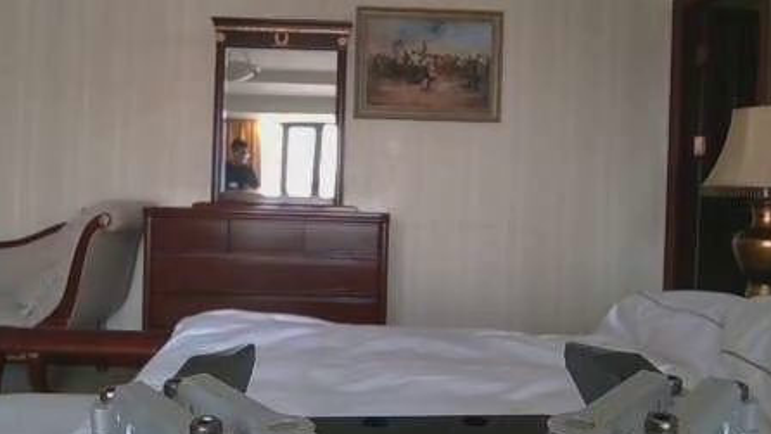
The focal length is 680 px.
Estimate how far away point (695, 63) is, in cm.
364.8
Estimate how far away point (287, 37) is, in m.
3.644
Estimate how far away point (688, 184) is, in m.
3.646
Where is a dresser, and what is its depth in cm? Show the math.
Pixel: (270, 260)
Edges: (146, 266), (386, 266)
Apparent size = 386 − 146 = 240 px
True size ≈ 113.6 cm
Depth = focal length × true size / apparent size = 680 × 113.6 / 240 = 321.9 cm
